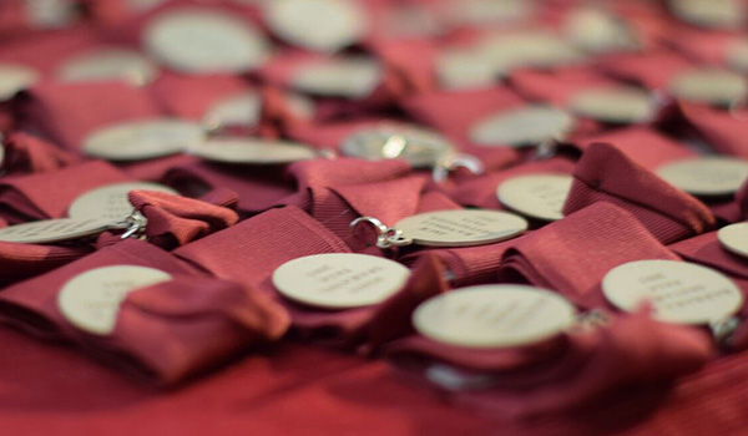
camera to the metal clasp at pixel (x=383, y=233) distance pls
Around 51.2cm.
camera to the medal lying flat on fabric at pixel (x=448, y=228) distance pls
Around 51.4cm.
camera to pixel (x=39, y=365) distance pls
Around 45.6cm.
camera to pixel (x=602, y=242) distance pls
Around 49.6cm.
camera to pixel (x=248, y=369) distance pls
Around 44.9cm.
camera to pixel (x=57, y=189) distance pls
Around 56.1cm.
